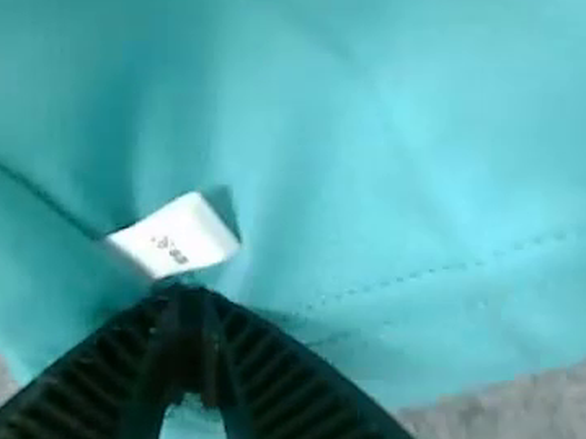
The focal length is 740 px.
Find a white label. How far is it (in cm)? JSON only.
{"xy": [175, 235], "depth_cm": 12.4}
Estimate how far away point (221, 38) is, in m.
0.112
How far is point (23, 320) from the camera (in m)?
0.129
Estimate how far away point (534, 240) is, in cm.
12.0
